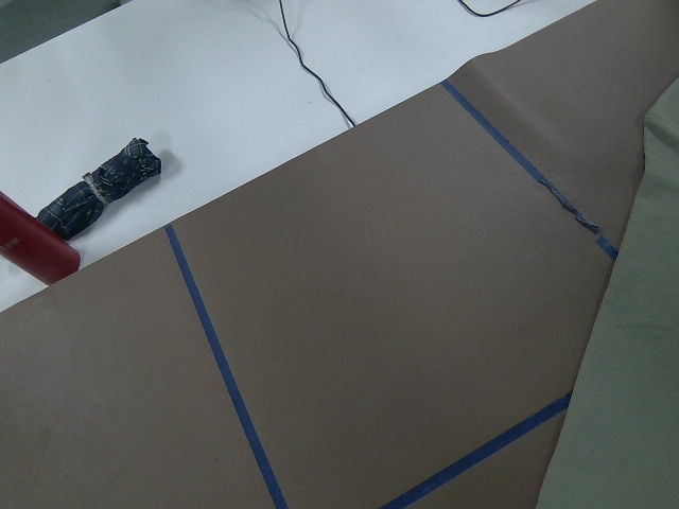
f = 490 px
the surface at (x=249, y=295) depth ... 0.548 m
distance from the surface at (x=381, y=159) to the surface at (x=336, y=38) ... 0.389 m
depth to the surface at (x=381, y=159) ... 0.608 m
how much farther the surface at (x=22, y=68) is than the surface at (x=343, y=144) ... 0.354 m
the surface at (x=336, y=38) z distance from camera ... 0.882 m
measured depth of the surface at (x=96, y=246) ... 0.737 m
